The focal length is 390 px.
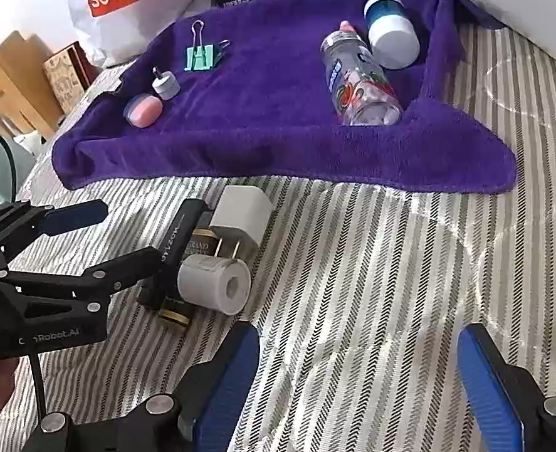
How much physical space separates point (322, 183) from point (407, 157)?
0.202ft

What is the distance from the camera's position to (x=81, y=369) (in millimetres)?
235

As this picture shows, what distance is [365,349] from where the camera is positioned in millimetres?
171

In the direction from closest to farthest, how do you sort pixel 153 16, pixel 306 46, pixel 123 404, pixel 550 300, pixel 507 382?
pixel 507 382, pixel 550 300, pixel 123 404, pixel 306 46, pixel 153 16

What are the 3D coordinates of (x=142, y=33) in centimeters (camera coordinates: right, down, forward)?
(-19.3, -25.2, 45.1)

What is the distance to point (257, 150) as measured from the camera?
0.24 m

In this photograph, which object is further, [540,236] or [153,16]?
[153,16]

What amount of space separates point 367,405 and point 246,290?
0.09 meters

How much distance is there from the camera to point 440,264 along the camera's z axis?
0.18 m

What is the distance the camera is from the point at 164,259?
24.0 centimetres

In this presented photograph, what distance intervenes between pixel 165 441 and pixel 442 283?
147mm

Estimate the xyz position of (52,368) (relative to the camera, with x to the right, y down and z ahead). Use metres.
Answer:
(-0.182, 0.106, 0.249)

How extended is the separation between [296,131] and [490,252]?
124 millimetres

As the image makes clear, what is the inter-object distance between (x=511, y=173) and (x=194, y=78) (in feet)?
1.03

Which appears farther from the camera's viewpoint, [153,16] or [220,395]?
[153,16]

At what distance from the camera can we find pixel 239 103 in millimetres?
314

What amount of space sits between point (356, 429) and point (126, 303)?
0.17 metres

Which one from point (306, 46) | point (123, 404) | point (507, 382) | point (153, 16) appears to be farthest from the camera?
point (153, 16)

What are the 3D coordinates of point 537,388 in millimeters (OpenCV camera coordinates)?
(59, 39, 69)

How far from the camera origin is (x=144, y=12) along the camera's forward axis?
42.1 centimetres

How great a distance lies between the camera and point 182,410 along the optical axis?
0.08 meters

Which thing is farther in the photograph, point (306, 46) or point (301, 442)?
point (306, 46)

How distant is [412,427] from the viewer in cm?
14.2
